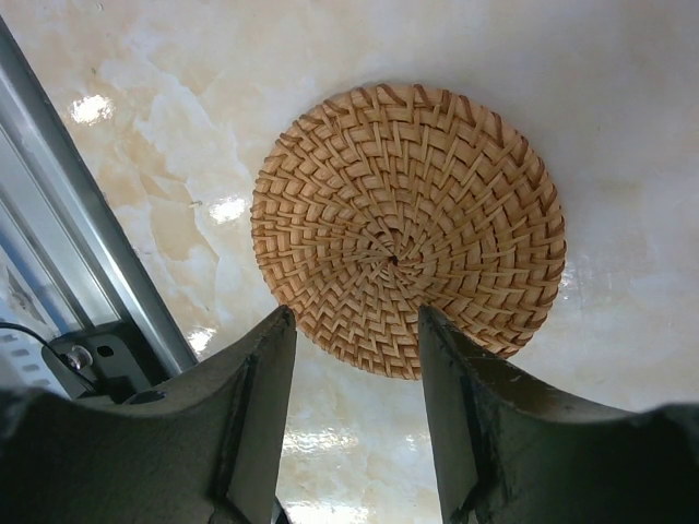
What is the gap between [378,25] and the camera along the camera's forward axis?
0.120 meters

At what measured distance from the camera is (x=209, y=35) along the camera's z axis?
136mm

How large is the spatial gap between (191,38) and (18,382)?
0.813 ft

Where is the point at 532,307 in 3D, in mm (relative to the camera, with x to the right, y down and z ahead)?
(57, 14, 136)

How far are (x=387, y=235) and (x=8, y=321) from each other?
222mm

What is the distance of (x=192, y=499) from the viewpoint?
0.210ft

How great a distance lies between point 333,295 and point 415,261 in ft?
0.114

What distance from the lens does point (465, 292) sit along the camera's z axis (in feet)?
0.466

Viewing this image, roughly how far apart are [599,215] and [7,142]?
0.232m

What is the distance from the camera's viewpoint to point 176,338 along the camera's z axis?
0.682ft

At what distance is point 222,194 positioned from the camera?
161 millimetres

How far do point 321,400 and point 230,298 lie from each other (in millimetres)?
61

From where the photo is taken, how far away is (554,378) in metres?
0.151

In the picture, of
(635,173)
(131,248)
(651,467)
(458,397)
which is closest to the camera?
(651,467)

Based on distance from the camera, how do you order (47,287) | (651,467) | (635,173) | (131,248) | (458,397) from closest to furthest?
(651,467) → (458,397) → (635,173) → (131,248) → (47,287)

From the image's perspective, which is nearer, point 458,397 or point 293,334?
point 458,397

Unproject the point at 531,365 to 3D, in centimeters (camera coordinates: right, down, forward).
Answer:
(6.3, 3.7, 15.2)

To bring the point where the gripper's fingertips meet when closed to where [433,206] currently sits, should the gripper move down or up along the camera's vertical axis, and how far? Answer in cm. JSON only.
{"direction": "up", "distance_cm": 3.7}

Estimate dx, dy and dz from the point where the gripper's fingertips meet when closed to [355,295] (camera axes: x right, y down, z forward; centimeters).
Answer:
(-0.1, -0.7, 0.5)

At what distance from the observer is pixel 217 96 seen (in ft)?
0.474

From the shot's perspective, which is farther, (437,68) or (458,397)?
(437,68)

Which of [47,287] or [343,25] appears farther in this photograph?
[47,287]

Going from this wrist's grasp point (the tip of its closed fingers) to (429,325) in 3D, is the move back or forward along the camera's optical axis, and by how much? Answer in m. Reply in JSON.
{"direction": "back", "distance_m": 0.018}

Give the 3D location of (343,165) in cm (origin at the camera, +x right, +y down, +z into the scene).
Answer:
(-0.4, -3.1, 13.7)

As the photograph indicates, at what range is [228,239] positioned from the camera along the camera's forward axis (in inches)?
6.68

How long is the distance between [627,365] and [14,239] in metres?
0.271

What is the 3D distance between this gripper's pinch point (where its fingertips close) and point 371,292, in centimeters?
1.0
